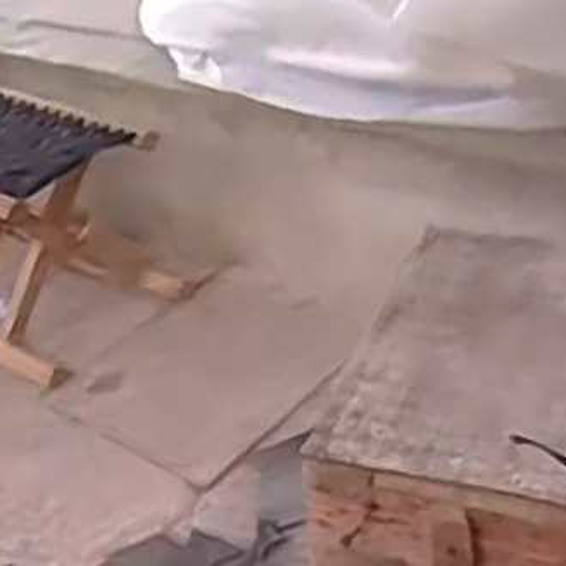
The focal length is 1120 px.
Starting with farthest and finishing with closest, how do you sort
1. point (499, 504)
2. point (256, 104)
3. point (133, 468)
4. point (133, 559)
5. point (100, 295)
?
1. point (100, 295)
2. point (256, 104)
3. point (133, 468)
4. point (133, 559)
5. point (499, 504)

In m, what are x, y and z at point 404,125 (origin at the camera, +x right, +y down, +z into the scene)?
(0.138, -0.179, 1.291)

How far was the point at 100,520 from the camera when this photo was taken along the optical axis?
1.215 m

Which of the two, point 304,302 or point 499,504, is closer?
point 499,504

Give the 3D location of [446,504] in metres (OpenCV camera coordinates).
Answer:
(0.131, 0.178, 0.895)

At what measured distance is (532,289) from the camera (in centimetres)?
103.8

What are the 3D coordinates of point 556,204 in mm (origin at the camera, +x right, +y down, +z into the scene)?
(298, -85, 1228)

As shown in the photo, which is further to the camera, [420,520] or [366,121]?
[366,121]

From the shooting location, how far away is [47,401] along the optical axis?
140.8 cm

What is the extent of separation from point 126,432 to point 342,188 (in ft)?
1.301

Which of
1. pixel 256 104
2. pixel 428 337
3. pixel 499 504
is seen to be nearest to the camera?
pixel 499 504

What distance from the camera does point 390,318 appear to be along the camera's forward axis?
41.78 inches

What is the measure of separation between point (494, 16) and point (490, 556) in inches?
21.59

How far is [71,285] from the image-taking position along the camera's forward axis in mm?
1563

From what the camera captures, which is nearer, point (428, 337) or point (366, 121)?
point (428, 337)

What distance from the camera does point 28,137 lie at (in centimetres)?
145.3

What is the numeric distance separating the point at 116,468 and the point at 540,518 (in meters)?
0.568

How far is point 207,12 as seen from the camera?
63.88 inches

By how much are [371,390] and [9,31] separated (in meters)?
1.071

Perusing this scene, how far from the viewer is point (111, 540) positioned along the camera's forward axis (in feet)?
3.888

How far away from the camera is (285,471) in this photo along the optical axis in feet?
4.010

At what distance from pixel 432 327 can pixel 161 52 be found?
752 millimetres

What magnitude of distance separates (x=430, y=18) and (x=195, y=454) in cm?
54.7
